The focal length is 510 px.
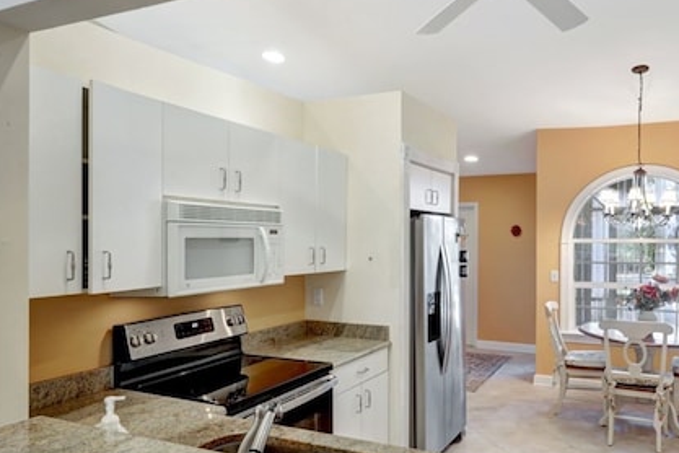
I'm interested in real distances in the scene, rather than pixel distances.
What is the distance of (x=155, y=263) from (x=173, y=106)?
0.68 metres

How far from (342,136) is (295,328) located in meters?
1.35

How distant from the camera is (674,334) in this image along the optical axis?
387cm

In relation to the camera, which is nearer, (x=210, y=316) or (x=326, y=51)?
(x=210, y=316)

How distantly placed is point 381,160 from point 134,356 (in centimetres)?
182

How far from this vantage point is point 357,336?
3417 millimetres

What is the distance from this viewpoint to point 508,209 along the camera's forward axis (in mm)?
7403

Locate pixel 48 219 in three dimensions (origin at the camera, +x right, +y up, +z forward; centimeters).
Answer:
(-98, 2, 190)

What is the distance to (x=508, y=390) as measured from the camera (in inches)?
206

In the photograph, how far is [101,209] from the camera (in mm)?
2033

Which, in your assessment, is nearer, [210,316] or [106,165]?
[106,165]

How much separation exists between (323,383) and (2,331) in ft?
4.88

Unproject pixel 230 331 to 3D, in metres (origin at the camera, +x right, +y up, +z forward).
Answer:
(-0.59, -0.59, 2.95)

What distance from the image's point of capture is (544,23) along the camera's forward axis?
2868 mm

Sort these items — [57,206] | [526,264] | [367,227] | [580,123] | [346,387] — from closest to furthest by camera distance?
1. [57,206]
2. [346,387]
3. [367,227]
4. [580,123]
5. [526,264]

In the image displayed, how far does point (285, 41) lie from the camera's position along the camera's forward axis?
333cm

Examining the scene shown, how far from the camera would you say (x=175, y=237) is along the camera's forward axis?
2.28 m

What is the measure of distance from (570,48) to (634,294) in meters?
2.67

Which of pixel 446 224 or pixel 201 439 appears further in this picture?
pixel 446 224

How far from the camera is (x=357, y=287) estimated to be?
3.44 metres

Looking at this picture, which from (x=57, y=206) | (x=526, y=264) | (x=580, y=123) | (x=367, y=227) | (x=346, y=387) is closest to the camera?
(x=57, y=206)

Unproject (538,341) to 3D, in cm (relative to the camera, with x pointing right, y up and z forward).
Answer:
(218, -126, 536)

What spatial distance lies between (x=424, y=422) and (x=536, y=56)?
257cm
